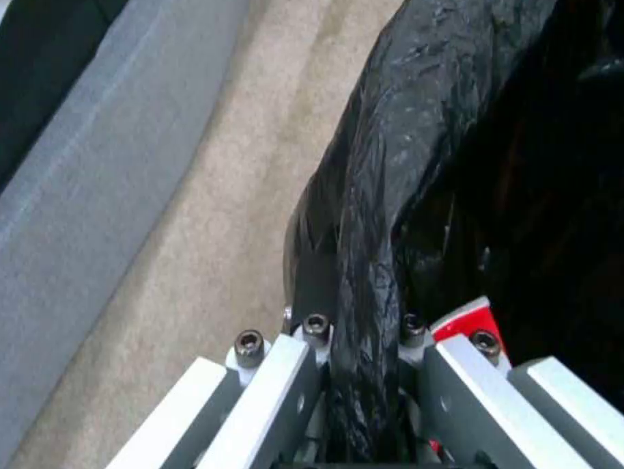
Q: At what distance from the camera does the spot at (72, 37) appear? Tell me briefly.
A: Looks like 34.3 cm.
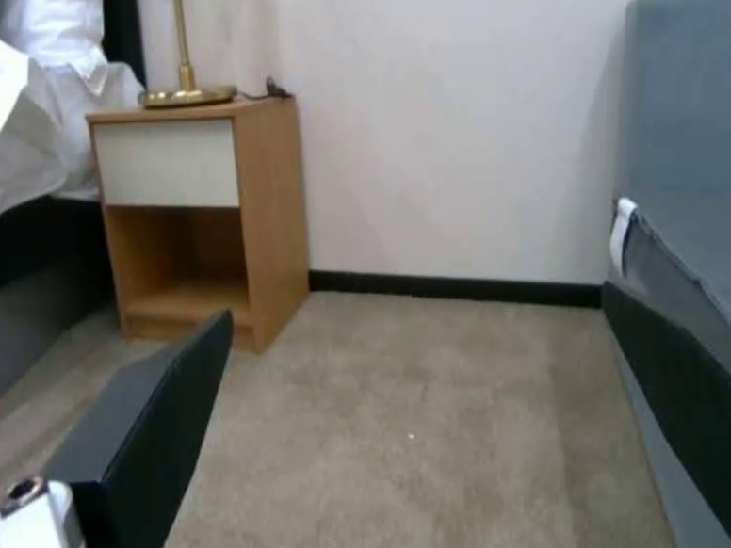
Q: At what distance from the camera does the spot at (261, 137) appear? Tell me briefly.
A: Looks like 108.4 cm.
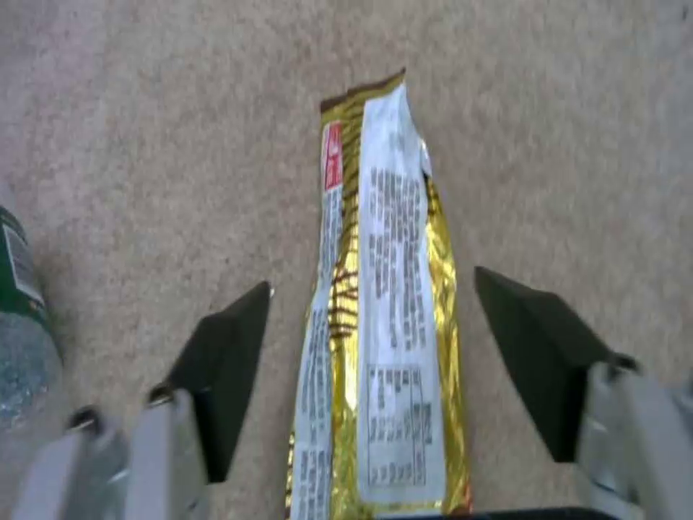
Q: At what distance from the camera does the spot at (432, 232) appear? Tell me briefly.
A: Looks like 15.2 cm.
